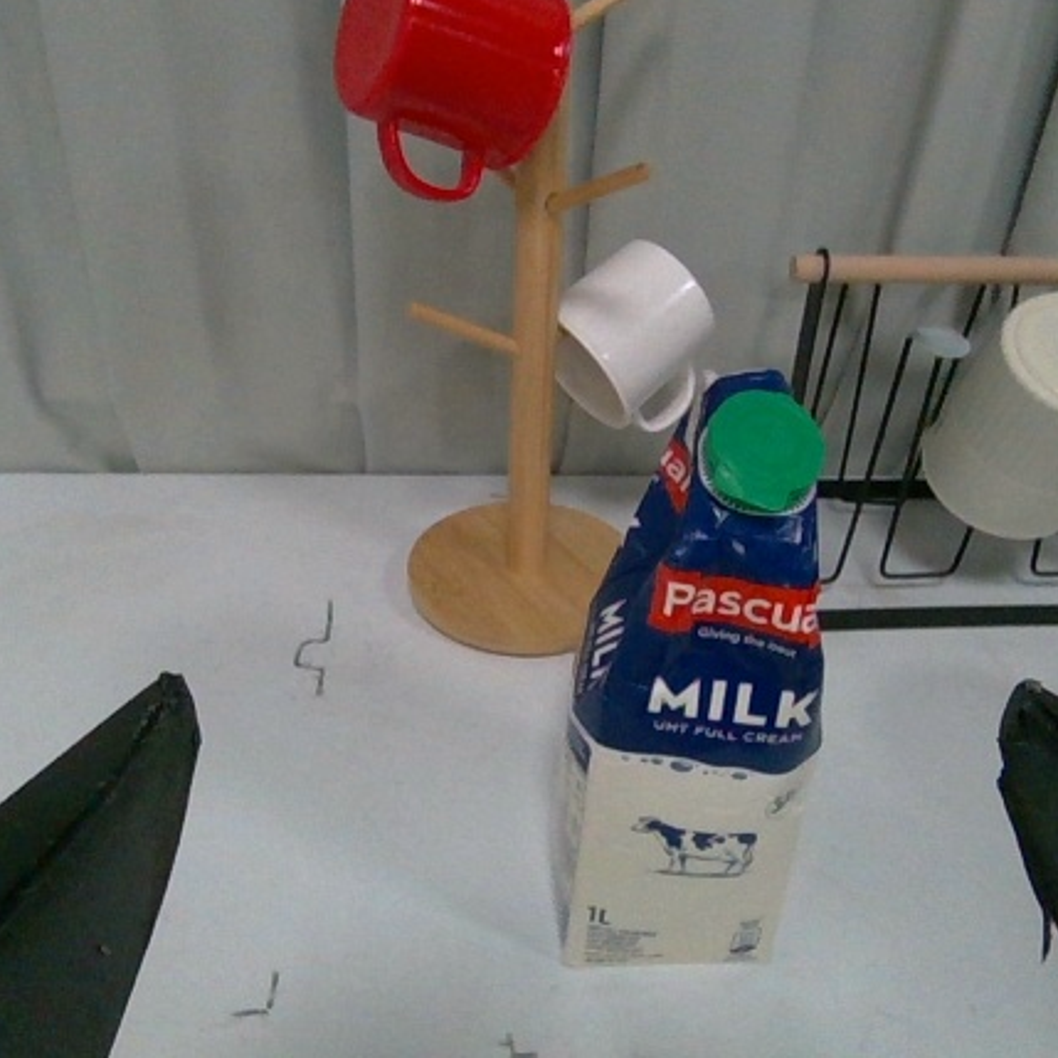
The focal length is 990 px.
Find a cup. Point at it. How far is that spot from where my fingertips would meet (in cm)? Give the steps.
Where the fingertips would meet: pixel (577, 689), depth ≈ 10.2 cm
Cup: pixel (635, 319), depth ≈ 46.1 cm
Forward = object depth - fingertip depth = 46.1 - 10.2 = 35.9 cm
Right of the fingertips ≈ 5.9 cm
Down from the fingertips ≈ -9.7 cm
Straight-line distance = √(forward² + right² + down²) = √(35.9² + 5.9² + (-9.7)²) = 37.7 cm
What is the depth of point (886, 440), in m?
0.601
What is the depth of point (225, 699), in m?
0.460
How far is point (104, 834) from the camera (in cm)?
8.0
